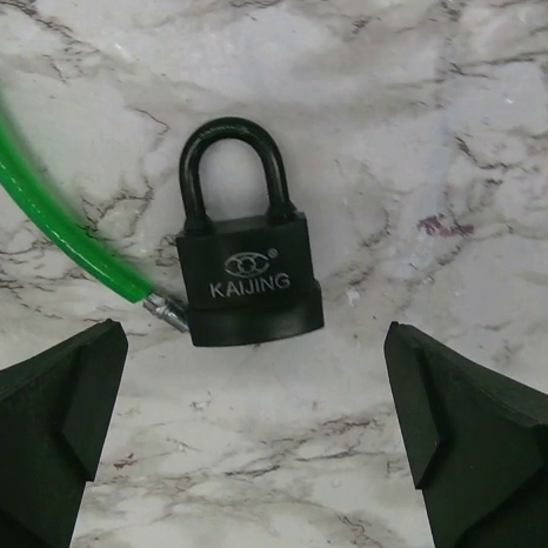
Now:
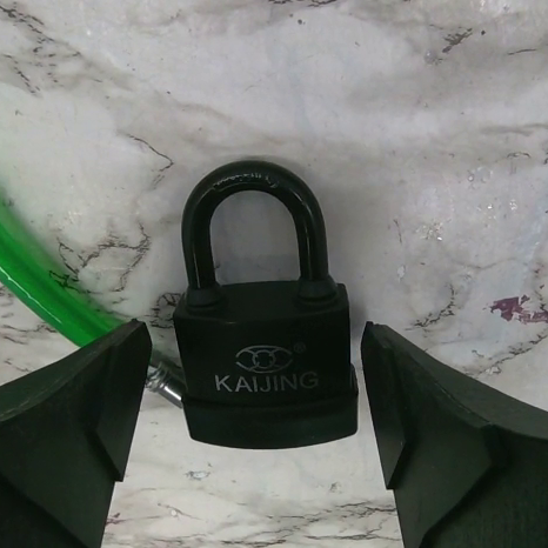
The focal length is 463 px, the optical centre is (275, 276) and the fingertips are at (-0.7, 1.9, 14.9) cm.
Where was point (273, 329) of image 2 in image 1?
[251, 238]
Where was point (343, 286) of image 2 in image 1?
[303, 213]
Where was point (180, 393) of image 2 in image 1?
[182, 317]
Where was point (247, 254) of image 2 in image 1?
[228, 197]
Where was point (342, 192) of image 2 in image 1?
[296, 141]
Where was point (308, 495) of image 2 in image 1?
[295, 415]
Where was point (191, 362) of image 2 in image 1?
[190, 277]
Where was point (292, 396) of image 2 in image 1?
[270, 295]
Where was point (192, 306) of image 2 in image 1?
[189, 230]
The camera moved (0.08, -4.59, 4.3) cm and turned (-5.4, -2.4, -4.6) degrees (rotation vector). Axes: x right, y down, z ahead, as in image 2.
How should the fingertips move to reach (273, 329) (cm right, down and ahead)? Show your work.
Match in image 1: (251, 238)
Lens distortion: small
With the camera's turn undone = (251, 238) rotated by (5.4, 2.4, 4.6) degrees = (275, 193)
Disparity in y = 193 - 329 = -136 px
Pixels from centre = 193 - 276 = -83 px
Depth = (focal length * move down - pixels from centre * move ahead) / disparity = (463 * (-4.59) - (-83) * 4.3) / (-136) = (-2125.17 - (-356.9)) / (-136) = -1768.27 / (-136) = 13.0 cm
Right of the camera = (x - centre x) * depth / focal length = (273 - 275) * 13.0 / 463 = -0.1 cm
Down from the camera = (y - centre y) * depth / focal length = (329 - 276) * 13.0 / 463 = 1.5 cm
Offset = (right, down, depth) - fingertips = (-0.1, 1.5, 13.0) - (-0.7, 1.9, 14.9) = (0.6, -0.4, -1.9) cm
Would the fingertips close on that exact spot? maybe
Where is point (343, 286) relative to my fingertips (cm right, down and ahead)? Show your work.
Match in image 1: (303, 213)
Lens distortion: small
With the camera's turn undone = (303, 213) rotated by (5.4, 2.4, 4.6) degrees = (330, 171)
Disparity in y = 171 - 286 = -115 px
Pixels from centre = 171 - 276 = -105 px
Depth = (focal length * move down - pixels from centre * move ahead) / disparity = (463 * (-4.59) - (-105) * 4.3) / (-115) = (-2125.17 - (-451.5)) / (-115) = -1673.67 / (-115) = 14.6 cm
Right of the camera = (x - centre x) * depth / focal length = (343 - 275) * 14.6 / 463 = 2.1 cm
Down from the camera = (y - centre y) * depth / focal length = (286 - 276) * 14.6 / 463 = 0.3 cm
Offset = (right, down, depth) - fingertips = (2.1, 0.3, 14.6) - (-0.7, 1.9, 14.9) = (2.8, -1.6, -0.3) cm
Would the fingertips close on that exact spot? maybe
